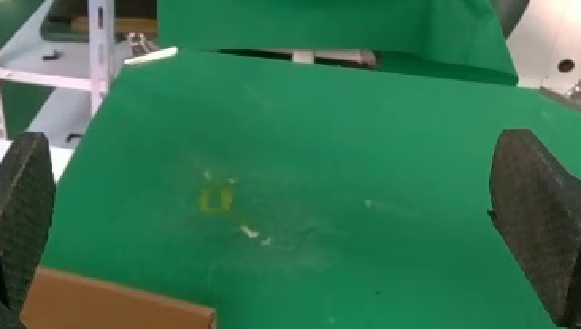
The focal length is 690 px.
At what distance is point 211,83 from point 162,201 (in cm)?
22.7

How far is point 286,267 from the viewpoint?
0.64m

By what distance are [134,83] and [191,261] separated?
0.31 m

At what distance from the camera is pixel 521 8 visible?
77.17 inches

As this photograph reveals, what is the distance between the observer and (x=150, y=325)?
1.749 feet

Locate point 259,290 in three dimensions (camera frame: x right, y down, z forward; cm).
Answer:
(-2.9, 10.9, 61.6)

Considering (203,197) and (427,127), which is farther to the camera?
(427,127)

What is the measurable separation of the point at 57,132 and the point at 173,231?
143.2cm

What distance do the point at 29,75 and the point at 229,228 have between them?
1222 mm

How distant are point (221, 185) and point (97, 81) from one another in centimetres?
27.9

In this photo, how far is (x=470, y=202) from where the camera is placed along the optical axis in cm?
73.8

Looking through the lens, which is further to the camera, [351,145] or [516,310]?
[351,145]

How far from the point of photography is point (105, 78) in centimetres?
87.9

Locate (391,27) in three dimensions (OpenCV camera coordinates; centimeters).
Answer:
(20.3, -28.3, 143.3)

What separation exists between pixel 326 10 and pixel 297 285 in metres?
0.90

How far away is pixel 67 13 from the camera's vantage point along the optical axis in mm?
1951

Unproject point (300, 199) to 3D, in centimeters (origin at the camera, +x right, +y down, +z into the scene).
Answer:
(0.8, 3.5, 71.6)

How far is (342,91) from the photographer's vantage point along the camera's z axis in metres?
0.88

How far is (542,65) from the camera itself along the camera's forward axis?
6.603 ft

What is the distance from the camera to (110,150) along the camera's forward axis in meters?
0.75
